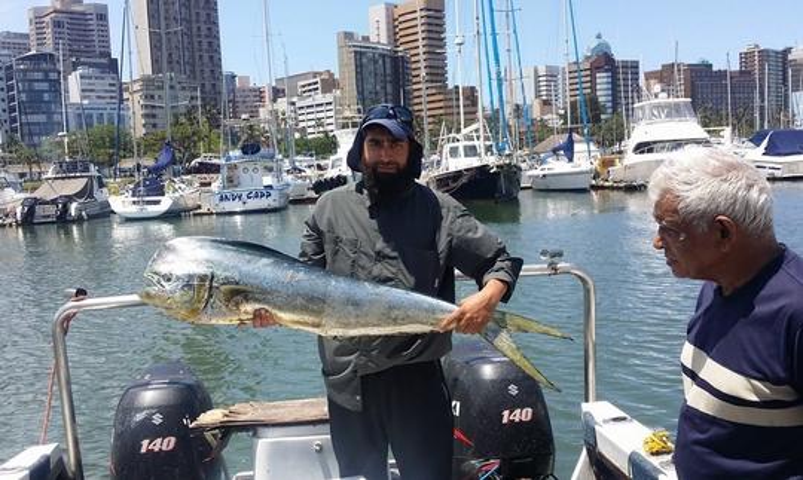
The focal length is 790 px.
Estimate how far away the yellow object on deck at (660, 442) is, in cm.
311.1
